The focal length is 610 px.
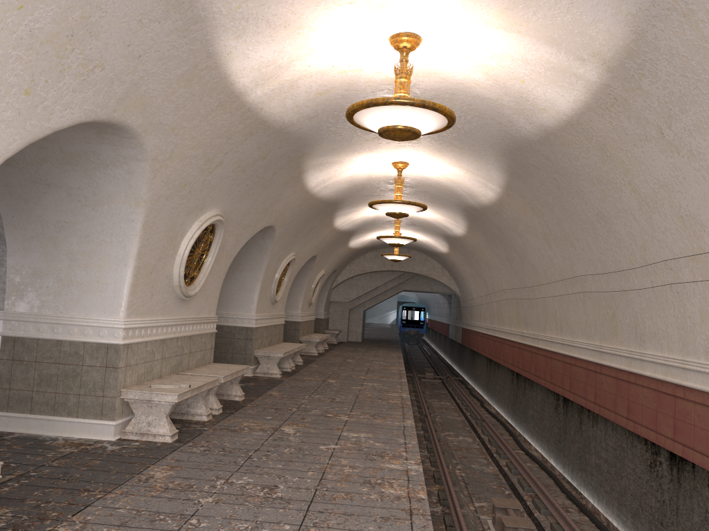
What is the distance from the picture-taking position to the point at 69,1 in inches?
140

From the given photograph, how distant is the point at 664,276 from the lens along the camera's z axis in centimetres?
617

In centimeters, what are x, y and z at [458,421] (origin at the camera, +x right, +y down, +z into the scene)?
(256, 387, 1521)

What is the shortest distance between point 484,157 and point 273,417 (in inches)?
183

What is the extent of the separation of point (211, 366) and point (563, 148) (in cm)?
568

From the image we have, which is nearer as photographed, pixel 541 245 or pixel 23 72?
pixel 23 72

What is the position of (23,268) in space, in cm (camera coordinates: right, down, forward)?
(-345, 3, 641)

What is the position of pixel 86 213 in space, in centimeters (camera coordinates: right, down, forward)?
(-270, -52, 617)

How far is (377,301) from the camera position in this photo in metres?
27.1

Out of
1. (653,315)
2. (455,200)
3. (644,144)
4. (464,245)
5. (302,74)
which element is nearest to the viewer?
(644,144)

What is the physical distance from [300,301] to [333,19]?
13.5 metres

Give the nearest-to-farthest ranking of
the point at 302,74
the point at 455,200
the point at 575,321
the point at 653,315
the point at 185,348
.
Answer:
the point at 302,74, the point at 653,315, the point at 185,348, the point at 575,321, the point at 455,200

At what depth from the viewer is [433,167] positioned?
34.2 ft

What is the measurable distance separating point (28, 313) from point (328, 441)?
3.45 metres

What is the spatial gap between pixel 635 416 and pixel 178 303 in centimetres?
567

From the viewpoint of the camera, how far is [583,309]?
8999 millimetres

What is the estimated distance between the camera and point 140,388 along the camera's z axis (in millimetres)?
6455

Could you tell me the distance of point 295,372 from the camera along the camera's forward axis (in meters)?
13.4

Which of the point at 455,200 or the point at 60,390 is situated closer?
the point at 60,390

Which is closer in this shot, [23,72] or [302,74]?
[23,72]

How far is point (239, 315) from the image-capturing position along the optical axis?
12300mm

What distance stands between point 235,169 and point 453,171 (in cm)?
419

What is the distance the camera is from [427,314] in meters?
51.8
